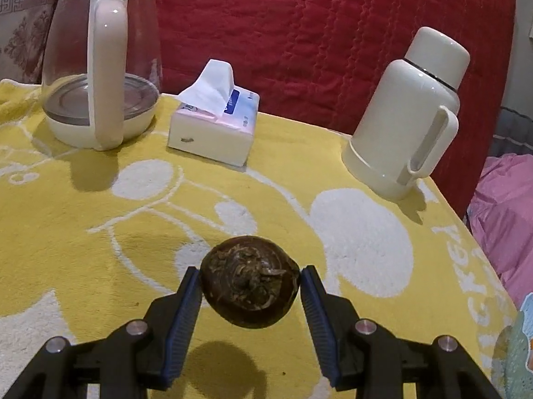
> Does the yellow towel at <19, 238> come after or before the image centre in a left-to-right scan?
before
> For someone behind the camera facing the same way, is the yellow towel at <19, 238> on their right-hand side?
no
